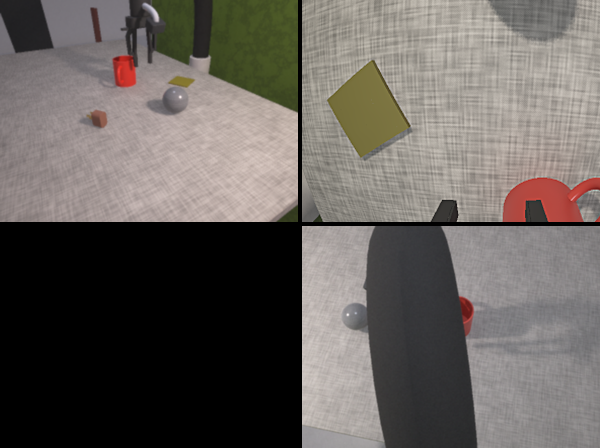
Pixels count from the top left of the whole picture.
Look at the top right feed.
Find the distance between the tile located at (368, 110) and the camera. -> 8.3 in
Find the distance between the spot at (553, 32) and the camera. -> 6.3 in
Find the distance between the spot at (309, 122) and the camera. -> 9.5 in
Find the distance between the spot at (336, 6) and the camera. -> 7.9 in
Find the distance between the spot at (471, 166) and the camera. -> 8.0 in
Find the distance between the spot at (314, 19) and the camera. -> 8.3 in
